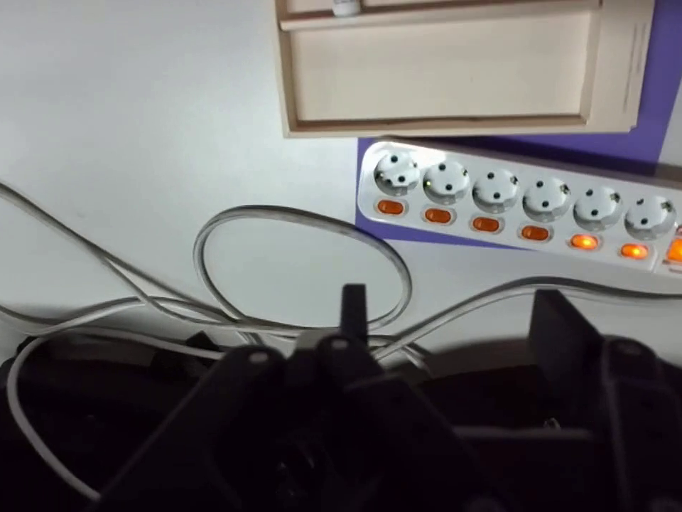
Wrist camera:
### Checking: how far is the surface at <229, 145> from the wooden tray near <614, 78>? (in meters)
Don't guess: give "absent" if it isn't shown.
The distance separating the surface at <229, 145> and the wooden tray near <614, 78> is roughly 0.328 metres.

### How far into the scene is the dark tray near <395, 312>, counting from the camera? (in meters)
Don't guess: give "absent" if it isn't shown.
absent

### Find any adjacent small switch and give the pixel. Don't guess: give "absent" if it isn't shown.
<634, 250>

